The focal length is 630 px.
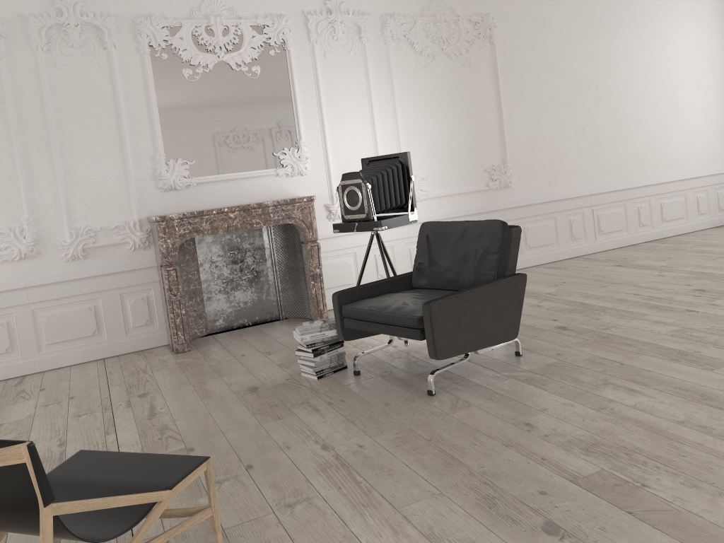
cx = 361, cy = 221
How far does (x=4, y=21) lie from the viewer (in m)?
5.39

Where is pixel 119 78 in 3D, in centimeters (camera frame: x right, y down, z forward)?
(-224, -132, 576)

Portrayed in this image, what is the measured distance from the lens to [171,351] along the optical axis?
18.8 ft

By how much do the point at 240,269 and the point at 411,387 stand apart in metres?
2.91

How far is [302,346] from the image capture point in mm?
4455

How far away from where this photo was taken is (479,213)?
7.38m

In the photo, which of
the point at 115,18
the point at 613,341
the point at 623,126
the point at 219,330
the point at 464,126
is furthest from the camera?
the point at 623,126

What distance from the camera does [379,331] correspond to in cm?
402

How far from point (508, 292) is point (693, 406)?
1.26 meters

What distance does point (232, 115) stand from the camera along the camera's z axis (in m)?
6.22

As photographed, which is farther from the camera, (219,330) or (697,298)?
(219,330)

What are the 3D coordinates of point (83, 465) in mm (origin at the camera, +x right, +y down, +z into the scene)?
(-1071, 937, 2399)

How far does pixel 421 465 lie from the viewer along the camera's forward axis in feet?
9.55

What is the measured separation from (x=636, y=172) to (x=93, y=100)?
6.78 meters

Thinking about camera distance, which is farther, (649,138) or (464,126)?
(649,138)

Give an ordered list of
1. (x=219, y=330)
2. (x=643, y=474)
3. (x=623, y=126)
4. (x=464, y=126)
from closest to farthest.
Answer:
(x=643, y=474) < (x=219, y=330) < (x=464, y=126) < (x=623, y=126)

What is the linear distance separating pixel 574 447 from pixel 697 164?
7409mm

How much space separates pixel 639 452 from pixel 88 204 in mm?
4866

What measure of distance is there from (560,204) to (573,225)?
0.34 metres

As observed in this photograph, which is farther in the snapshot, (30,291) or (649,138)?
(649,138)

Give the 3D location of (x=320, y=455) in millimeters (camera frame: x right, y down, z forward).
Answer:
(-208, 1180, 3149)

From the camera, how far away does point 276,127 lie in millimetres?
6401

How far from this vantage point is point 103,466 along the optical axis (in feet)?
7.77
